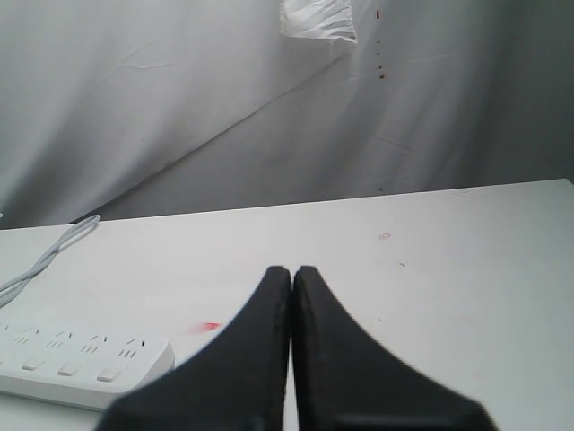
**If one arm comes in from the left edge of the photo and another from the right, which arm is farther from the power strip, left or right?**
Right.

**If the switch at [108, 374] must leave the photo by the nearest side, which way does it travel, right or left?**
Left.

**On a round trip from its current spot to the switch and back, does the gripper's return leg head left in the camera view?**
No.

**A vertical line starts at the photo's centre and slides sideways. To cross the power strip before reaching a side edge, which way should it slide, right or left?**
Left.

